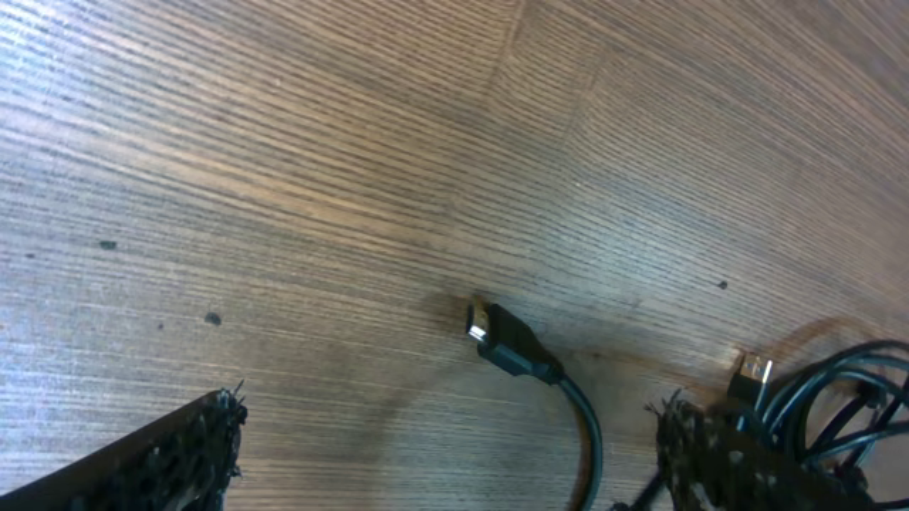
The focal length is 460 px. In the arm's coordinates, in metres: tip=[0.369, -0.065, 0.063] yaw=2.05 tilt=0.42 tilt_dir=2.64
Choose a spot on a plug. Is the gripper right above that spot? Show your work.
Plug: pixel (509, 347)
Where the gripper would land: (379, 305)
Gap right in the picture ~ 0.044 m
Gap up in the picture ~ -0.016 m
Picture right, in the arm's axes = (cos(yaw), sin(yaw)) = (cos(2.05), sin(2.05)) = (-0.461, 0.887)
Picture up, in the arm's axes = (-sin(yaw), cos(yaw)) = (-0.887, -0.461)
Move = gap right * picture right + gap up * picture up = 0.044 * (-0.461, 0.887) + (-0.016) * (-0.887, -0.461) = (-0.006, 0.046) m
Goal = tip + move = (0.369, -0.065) + (-0.006, 0.046) = (0.363, -0.019) m
Length of the move = sqrt((-0.006)**2 + 0.046**2) = 0.046 m
Lined up (within 0.02 m)? 0.046 >= 0.02, so no
